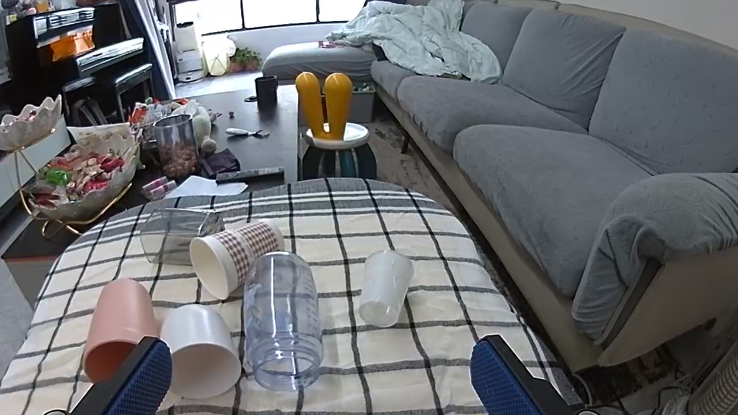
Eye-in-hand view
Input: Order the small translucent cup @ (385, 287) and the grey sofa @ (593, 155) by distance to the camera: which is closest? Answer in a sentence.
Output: Between the small translucent cup @ (385, 287) and the grey sofa @ (593, 155), the one that comes first in depth is the small translucent cup.
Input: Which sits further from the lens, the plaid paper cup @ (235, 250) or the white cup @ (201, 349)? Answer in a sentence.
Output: Between the white cup @ (201, 349) and the plaid paper cup @ (235, 250), the greater distance from the camera belongs to the plaid paper cup.
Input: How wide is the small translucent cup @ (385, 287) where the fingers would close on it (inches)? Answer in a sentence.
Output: In reality, the small translucent cup @ (385, 287) is 1.7 in wide.
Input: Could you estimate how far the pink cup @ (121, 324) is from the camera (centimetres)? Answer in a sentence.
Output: The pink cup @ (121, 324) has a depth from the camera of 29.0 cm.
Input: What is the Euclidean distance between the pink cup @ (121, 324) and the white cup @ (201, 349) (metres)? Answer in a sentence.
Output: The straight-line distance between the pink cup @ (121, 324) and the white cup @ (201, 349) is 0.079 m.
